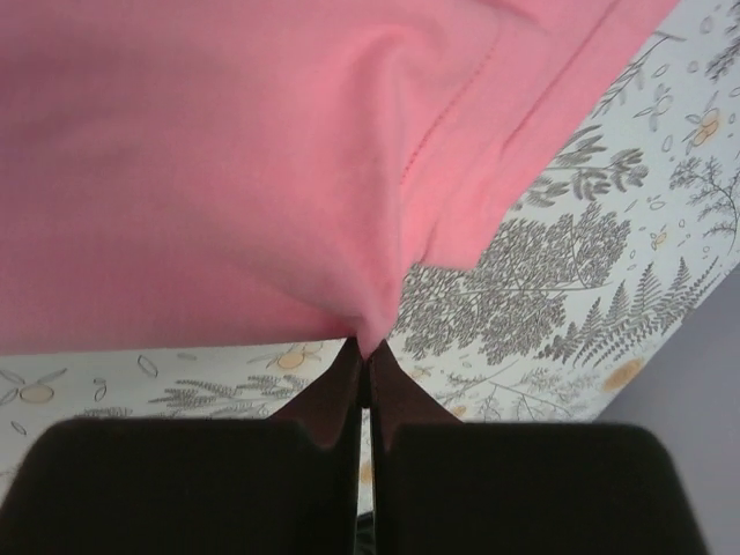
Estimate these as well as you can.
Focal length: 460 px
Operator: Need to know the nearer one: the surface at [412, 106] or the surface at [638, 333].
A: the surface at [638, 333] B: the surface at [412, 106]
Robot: B
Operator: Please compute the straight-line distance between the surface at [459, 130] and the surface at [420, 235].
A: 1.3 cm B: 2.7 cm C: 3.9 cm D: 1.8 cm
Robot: C
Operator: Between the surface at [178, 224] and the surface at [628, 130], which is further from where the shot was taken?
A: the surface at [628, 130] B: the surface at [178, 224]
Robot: A
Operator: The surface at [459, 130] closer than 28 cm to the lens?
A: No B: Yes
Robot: B
